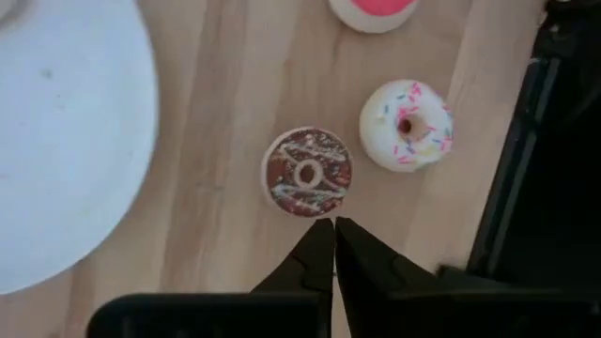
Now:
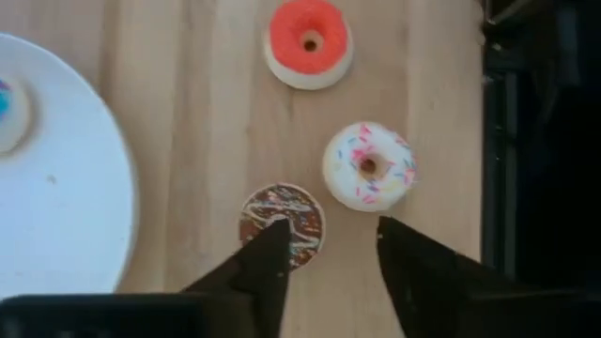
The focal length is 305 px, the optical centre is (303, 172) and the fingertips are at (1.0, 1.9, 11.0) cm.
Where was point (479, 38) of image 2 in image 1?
[538, 16]
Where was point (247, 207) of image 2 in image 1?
[281, 146]
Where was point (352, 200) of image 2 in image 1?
[384, 157]
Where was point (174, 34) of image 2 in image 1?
out of view
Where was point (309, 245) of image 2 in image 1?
[337, 195]
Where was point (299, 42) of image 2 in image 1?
out of view
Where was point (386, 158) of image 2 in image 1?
[427, 122]
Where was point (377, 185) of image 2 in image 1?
[414, 147]
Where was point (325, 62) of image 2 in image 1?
[389, 5]
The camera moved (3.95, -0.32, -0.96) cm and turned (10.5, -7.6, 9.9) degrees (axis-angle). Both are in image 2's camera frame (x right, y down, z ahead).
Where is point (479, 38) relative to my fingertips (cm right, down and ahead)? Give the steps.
In image 1: (538, 16)
Lens distortion: small
With the camera's turn undone = (538, 16) rotated by (-10.5, 7.6, -9.9) degrees = (556, 27)
Parallax in x = 556 - 479 = 77 px
Pixels from centre = 556 - 303 = 253 px
Depth = (focal length * move right - pixels from centre * move ahead) / parallax = (305 * 3.95 - 253 * (-0.96)) / 77 = (1204.75 - (-242.88)) / 77 = 1447.63 / 77 = 18.8 cm
Right of the camera ~ 11.1 cm
Down from the camera ~ -8.3 cm
From the fingertips = (right, down, depth) - fingertips = (11.1, -8.3, 18.8) - (1.0, 1.9, 11.0) = (10.1, -10.2, 7.8) cm
If I closed now, would that point be between the fingertips? no
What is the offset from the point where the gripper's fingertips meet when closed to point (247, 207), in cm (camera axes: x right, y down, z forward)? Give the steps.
In image 1: (281, 146)
Lens distortion: small
With the camera's turn undone = (281, 146) rotated by (-10.5, 7.6, -9.9) degrees = (322, 203)
Parallax in x = 322 - 247 = 75 px
Pixels from centre = 322 - 303 = 19 px
Depth = (focal length * move right - pixels from centre * move ahead) / parallax = (305 * 3.95 - 19 * (-0.96)) / 75 = (1204.75 - (-18.24)) / 75 = 1222.99 / 75 = 16.3 cm
Right of the camera = (x - centre x) * depth / focal length = (247 - 303) * 16.3 / 305 = -3.0 cm
Down from the camera = (y - centre y) * depth / focal length = (207 - 172) * 16.3 / 305 = 1.9 cm
From the fingertips = (right, down, depth) - fingertips = (-3.0, 1.9, 16.3) - (1.0, 1.9, 11.0) = (-4.0, 0.0, 5.3) cm
If I closed now, would that point be between the fingertips? no
